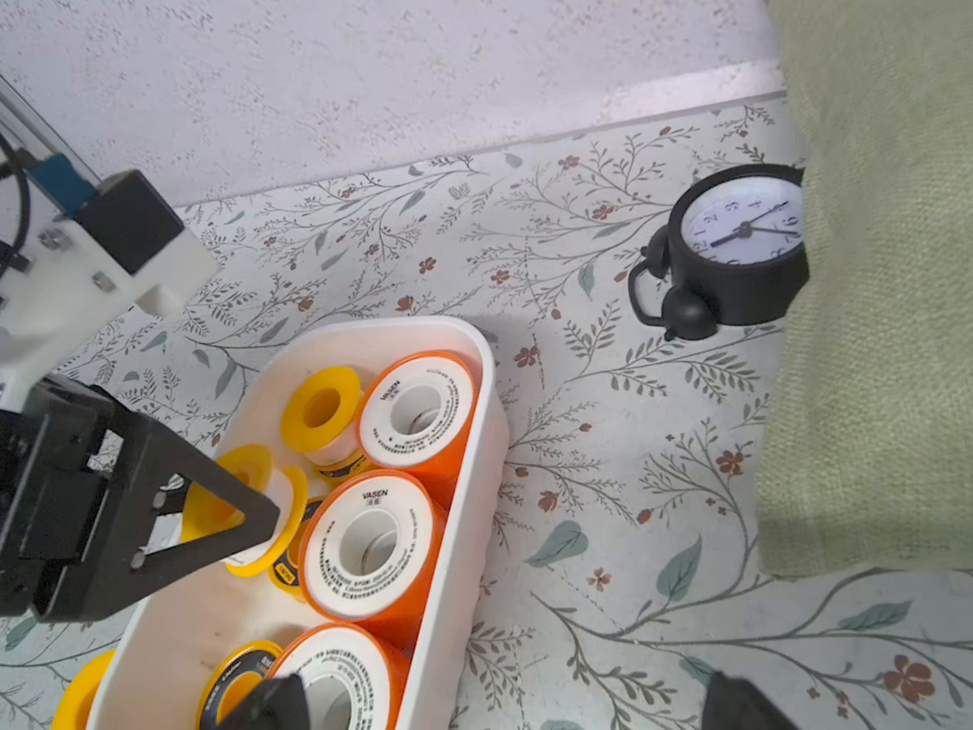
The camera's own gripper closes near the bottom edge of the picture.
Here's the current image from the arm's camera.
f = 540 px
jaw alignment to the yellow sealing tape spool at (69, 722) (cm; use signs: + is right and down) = -24, 19
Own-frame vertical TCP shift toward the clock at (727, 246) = up
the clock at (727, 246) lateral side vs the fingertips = right
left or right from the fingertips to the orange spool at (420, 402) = left
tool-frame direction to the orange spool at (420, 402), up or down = down
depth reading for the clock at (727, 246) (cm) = 32
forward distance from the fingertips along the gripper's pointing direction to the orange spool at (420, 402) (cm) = 22
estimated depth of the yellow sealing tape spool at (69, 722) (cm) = 30
